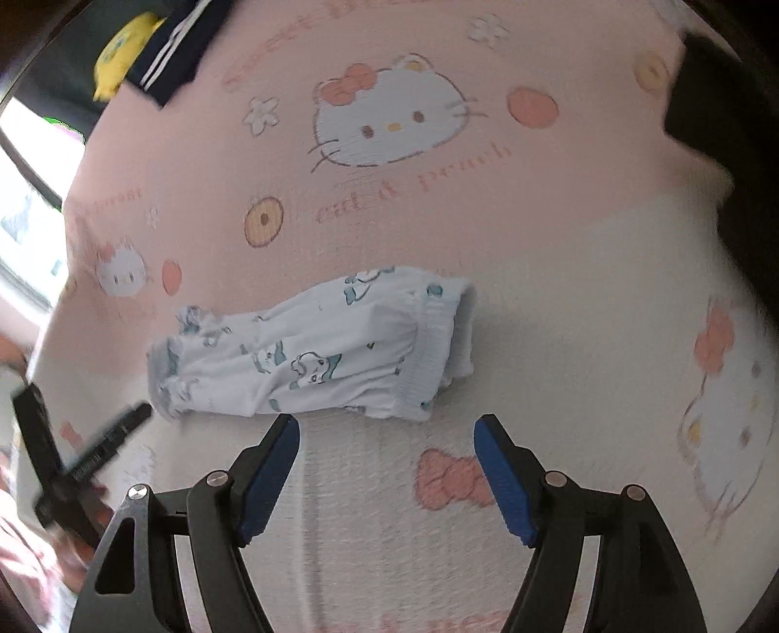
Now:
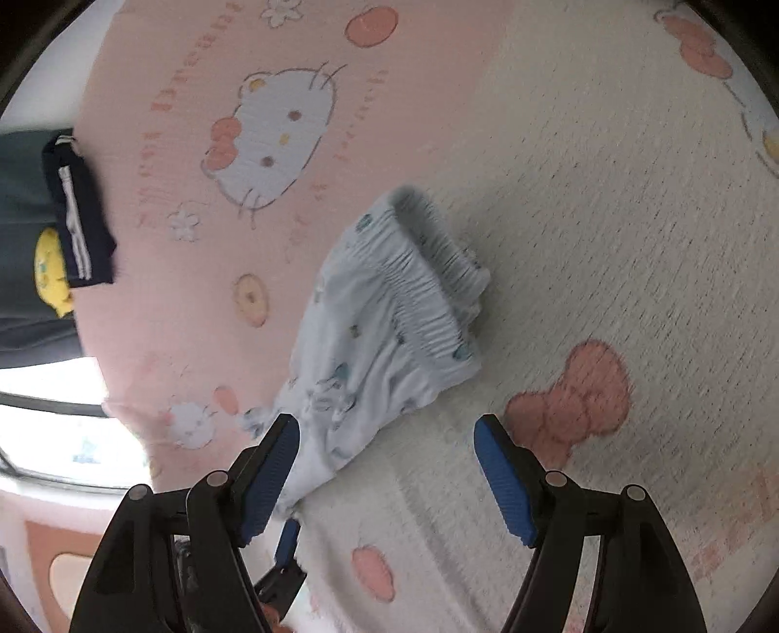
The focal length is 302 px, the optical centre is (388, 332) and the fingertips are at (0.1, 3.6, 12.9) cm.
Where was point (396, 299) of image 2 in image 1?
[413, 346]
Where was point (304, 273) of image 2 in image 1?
[321, 239]
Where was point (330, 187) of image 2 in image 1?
[397, 197]
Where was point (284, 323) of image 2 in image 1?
[275, 261]
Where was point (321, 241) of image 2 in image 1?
[356, 231]
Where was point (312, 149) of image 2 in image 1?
[407, 155]
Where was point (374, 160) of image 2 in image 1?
[447, 212]
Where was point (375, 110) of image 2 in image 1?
[477, 172]
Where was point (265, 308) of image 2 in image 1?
[269, 238]
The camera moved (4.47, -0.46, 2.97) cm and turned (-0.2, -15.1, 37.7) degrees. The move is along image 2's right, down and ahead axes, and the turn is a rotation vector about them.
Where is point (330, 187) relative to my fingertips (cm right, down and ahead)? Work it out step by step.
Match in image 1: (397, 197)
Lens distortion: significant, but it mostly cancels in the depth
Corrected for the turn = (397, 197) rotated by (0.2, 15.1, -37.7) degrees = (386, 193)
Parallax in x = 386 − 330 = 56 px
Pixels from centre = 386 − 388 = -2 px
Depth = (focal length × move right − pixels from centre × move ahead) ÷ parallax = (302 × 4.47 − (-2) × 2.97) ÷ 56 = (1349.94 − (-5.94)) ÷ 56 = 1355.88 ÷ 56 = 24.2 cm
Right of the camera ≈ -5.1 cm
Down from the camera ≈ -12.9 cm
From the fingertips = (right, down, depth) − fingertips = (-5.1, -12.9, 24.2) − (0.1, 3.6, 12.9) = (-5.2, -16.5, 11.3) cm
Is that point where the fingertips would close? no
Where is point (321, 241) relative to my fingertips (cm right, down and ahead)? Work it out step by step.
Match in image 1: (356, 231)
Lens distortion: small
Corrected for the turn = (356, 231) rotated by (0.2, 15.1, -37.7) degrees = (376, 247)
Parallax in x = 376 − 321 = 55 px
Pixels from centre = 376 − 388 = -12 px
Depth = (focal length × move right − pixels from centre × move ahead) ÷ parallax = (302 × 4.47 − (-12) × 2.97) ÷ 55 = (1349.94 − (-35.64)) ÷ 55 = 1385.58 ÷ 55 = 25.2 cm
Right of the camera ≈ -5.9 cm
Down from the camera ≈ -8.0 cm
From the fingertips = (right, down, depth) − fingertips = (-5.9, -8.0, 25.2) − (0.1, 3.6, 12.9) = (-6.0, -11.6, 12.3) cm
Is that point where the fingertips would close? no
